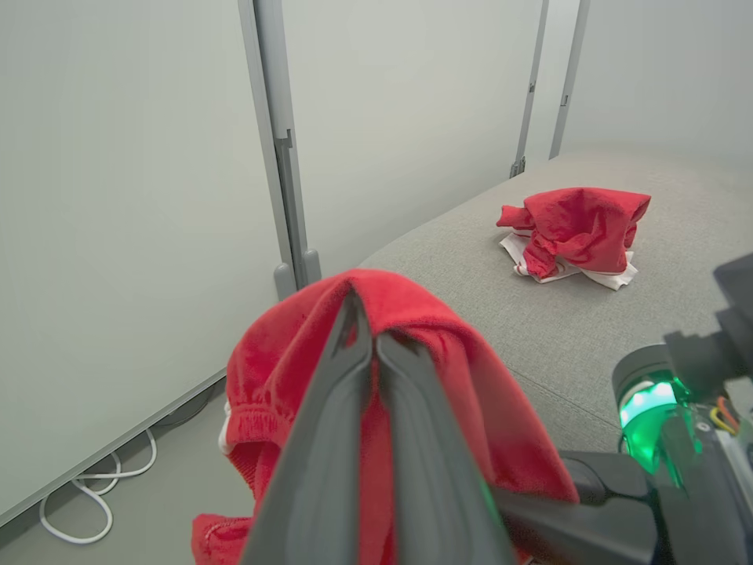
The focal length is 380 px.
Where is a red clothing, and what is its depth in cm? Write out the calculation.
Location: (580, 220)
Edges: (571, 188), (578, 266)
Span in the image = sqrt((578 - 571)^2 + (266 - 188)^2) = 78 px
Actual span: about 9.5 cm
Depth = focal length * actual span / span in the image = 380 * 9.5 / 78 = 46.3 cm
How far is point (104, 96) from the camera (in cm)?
47.8
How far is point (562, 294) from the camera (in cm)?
48.1
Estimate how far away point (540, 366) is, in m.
0.411
